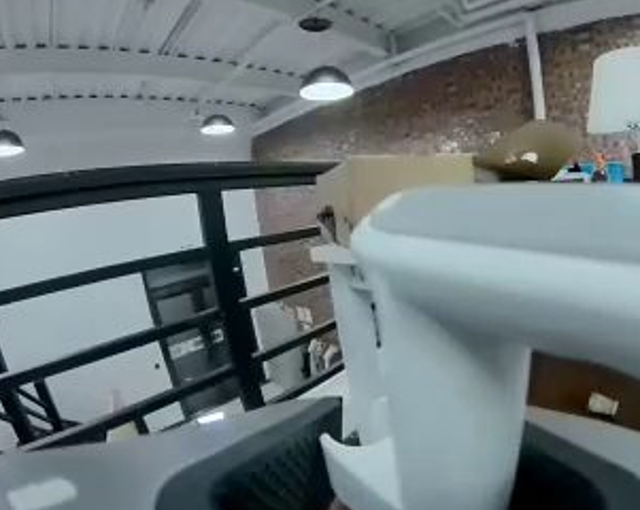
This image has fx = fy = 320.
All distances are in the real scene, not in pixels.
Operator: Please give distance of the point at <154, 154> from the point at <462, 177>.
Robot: About 6.13 m
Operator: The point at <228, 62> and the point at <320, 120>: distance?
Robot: About 1.63 m
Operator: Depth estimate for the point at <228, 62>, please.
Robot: About 4.31 m
